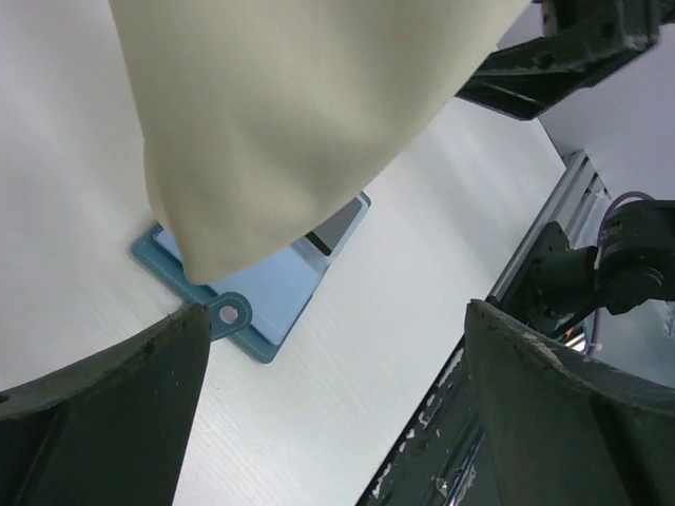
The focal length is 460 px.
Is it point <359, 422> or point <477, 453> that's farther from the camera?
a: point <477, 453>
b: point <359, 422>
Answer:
a
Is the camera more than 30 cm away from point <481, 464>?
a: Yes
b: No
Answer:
a
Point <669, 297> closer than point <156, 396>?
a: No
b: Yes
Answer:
a
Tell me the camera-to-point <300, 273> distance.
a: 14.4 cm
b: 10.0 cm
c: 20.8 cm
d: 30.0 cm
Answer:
d
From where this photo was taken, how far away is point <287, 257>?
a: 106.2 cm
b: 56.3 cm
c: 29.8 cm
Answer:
c
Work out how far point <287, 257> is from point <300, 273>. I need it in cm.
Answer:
1.3 cm
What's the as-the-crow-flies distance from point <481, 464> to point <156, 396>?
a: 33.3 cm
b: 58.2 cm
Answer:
a
